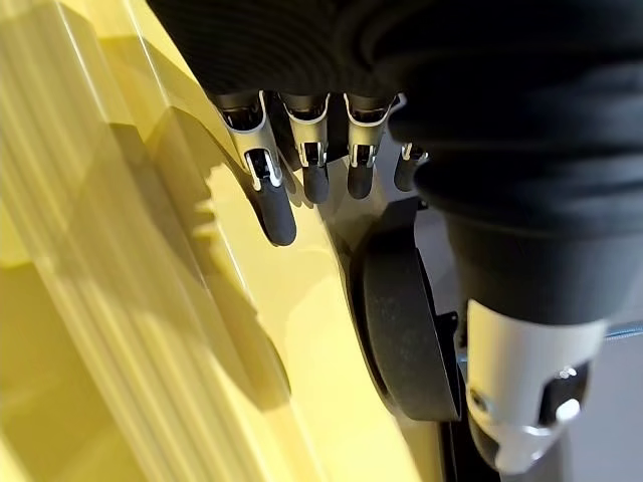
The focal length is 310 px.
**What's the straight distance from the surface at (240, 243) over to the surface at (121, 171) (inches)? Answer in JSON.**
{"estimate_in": 1.6}

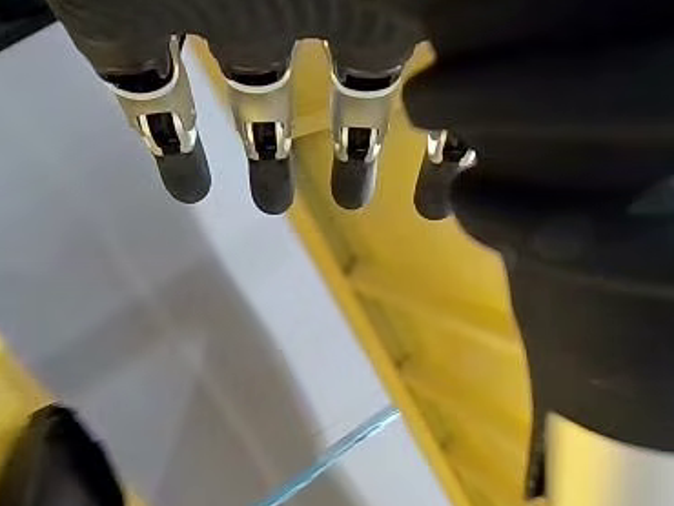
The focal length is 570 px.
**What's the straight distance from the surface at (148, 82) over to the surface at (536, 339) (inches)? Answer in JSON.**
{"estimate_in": 4.3}

